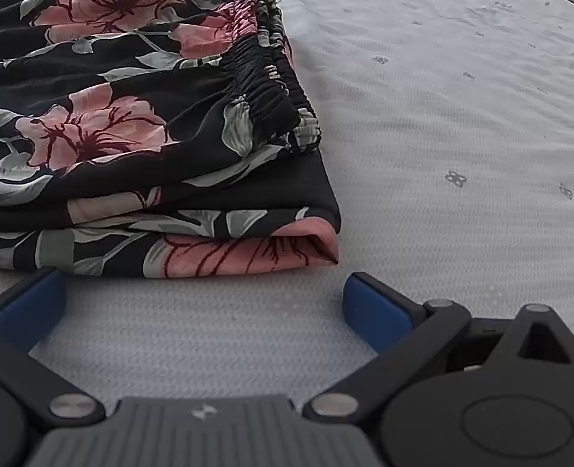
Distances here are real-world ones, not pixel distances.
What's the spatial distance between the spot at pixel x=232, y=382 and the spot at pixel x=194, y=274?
around 0.043 meters
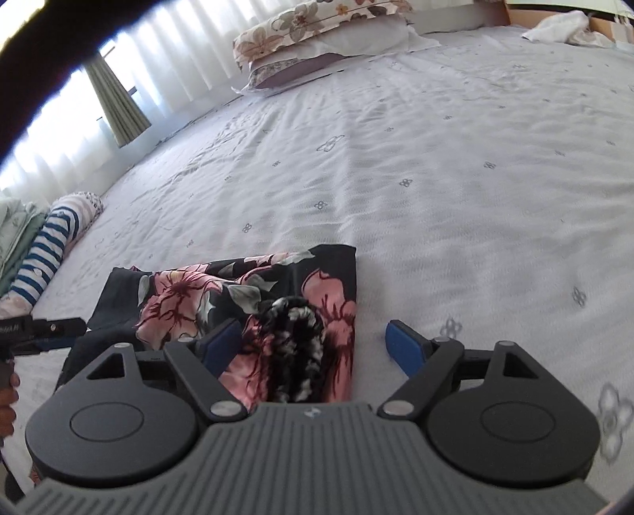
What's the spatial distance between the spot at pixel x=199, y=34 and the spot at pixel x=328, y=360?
around 1.766 meters
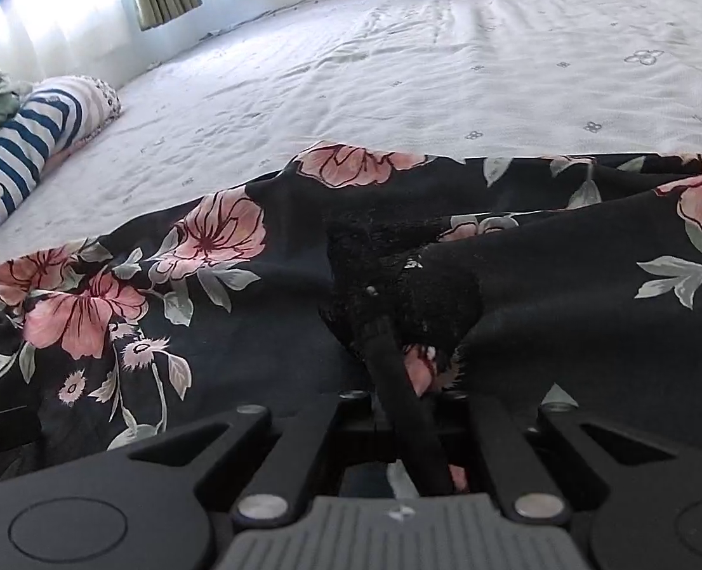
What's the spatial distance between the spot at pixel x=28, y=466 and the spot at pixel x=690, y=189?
around 0.374 meters
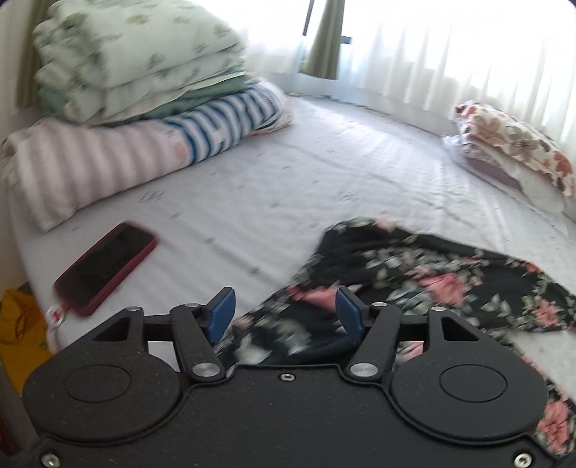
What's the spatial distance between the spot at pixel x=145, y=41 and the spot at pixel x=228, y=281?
around 0.419 meters
